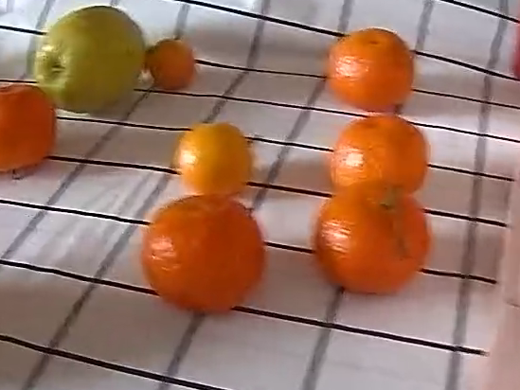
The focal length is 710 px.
Question: Going straight to the small orange at x=203, y=243 from the green pear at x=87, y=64, does the wrist move toward the image's left or right side?
Answer: right

Question: In this frame rotated by 180 degrees, is the small orange at x=203, y=243 to the left or right of the green pear?
Answer: left

Question: In a NumPy image array indexed as img[row, col] with row 0 at the top, is the row index of the small orange at x=203, y=243 smaller than that of the green pear?
Answer: no

